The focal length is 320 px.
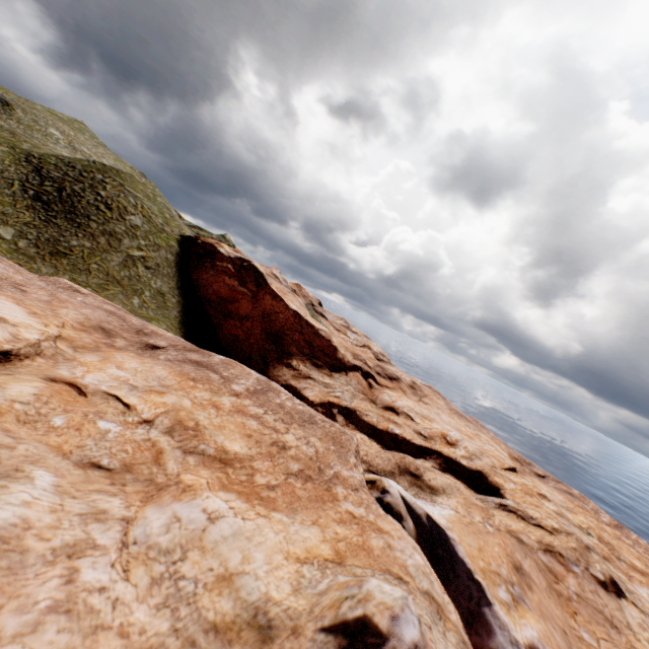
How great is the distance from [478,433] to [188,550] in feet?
136

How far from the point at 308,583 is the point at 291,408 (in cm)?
1039

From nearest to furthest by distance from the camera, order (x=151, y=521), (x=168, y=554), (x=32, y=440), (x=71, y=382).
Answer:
(x=168, y=554) → (x=151, y=521) → (x=32, y=440) → (x=71, y=382)

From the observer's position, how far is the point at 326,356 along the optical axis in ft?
123

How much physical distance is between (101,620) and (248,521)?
5029 mm

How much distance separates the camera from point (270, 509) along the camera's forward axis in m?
13.2

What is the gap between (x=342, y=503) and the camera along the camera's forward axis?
14.8 meters

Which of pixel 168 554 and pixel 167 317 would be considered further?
pixel 167 317

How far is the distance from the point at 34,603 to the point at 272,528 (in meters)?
6.88

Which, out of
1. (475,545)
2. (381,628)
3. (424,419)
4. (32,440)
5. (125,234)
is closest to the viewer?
(381,628)

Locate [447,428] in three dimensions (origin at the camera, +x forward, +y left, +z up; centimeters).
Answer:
(3766, -1430, -1206)

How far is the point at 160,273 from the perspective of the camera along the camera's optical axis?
1277 inches

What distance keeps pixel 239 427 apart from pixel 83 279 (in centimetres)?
1914

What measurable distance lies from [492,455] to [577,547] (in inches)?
557

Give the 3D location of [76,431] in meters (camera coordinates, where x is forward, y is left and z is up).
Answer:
(12.73, 9.73, -4.20)

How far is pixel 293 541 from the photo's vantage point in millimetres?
12164

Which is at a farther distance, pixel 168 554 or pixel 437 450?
pixel 437 450

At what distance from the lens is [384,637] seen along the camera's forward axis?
8.24m

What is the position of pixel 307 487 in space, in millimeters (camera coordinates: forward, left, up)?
(14930, 770, -7488)

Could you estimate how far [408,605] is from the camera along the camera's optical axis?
888 cm

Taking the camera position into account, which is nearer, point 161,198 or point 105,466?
point 105,466

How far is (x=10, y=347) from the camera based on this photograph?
47.8ft

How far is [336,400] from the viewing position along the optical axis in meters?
31.4
